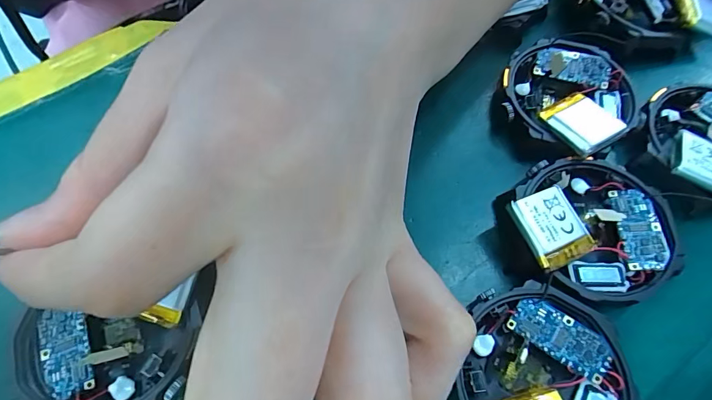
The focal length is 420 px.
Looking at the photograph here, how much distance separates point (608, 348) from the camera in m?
0.116

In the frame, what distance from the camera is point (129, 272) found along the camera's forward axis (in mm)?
71

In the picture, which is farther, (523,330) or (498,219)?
(498,219)

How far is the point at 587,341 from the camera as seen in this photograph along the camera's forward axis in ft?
0.385

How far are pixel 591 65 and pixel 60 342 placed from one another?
7.99 inches

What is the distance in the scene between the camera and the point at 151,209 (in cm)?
6.7

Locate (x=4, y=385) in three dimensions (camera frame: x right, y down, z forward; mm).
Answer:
(-96, 51, 114)

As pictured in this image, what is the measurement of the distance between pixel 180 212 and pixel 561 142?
12.7 centimetres

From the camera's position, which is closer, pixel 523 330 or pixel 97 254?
pixel 97 254

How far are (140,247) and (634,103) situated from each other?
0.171 m

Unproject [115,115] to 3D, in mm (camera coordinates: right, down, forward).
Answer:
(-55, -19, 95)

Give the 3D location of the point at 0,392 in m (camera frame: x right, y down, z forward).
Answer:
(-0.096, 0.052, 0.114)

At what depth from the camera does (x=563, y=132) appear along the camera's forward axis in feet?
0.473

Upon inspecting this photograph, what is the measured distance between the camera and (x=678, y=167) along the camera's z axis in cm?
13.7

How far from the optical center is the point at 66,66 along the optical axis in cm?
16.7

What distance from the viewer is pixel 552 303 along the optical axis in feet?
0.399

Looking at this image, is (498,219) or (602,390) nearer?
(602,390)

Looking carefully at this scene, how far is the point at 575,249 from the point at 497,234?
0.024 meters

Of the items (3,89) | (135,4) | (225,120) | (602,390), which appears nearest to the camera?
(225,120)

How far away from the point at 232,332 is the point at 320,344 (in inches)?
0.57

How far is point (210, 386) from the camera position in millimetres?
64

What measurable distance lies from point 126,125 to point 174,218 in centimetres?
3.9

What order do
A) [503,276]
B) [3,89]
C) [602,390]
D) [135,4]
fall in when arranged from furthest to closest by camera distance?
1. [135,4]
2. [3,89]
3. [503,276]
4. [602,390]
